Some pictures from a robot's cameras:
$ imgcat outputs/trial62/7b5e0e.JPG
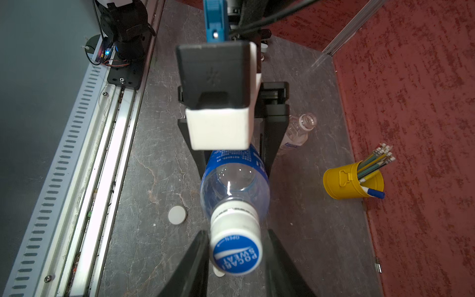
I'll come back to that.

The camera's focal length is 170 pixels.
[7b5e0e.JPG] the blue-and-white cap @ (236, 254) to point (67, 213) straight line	16.2 inches
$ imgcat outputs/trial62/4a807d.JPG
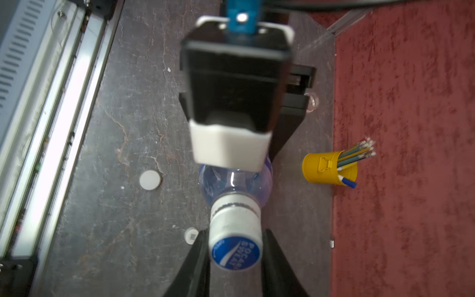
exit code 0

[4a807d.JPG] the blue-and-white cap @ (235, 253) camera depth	3.2 inches
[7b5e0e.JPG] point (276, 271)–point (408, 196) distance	24.8 inches
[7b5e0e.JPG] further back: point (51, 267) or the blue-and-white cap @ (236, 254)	Point (51, 267)
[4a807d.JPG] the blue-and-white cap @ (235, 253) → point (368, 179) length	24.6 inches
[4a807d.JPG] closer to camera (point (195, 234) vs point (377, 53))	Point (195, 234)
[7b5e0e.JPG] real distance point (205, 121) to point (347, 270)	24.2 inches
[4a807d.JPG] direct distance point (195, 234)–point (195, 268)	13.2 inches
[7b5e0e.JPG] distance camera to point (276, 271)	2.7 inches
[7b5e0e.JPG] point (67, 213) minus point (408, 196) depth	-5.8 inches
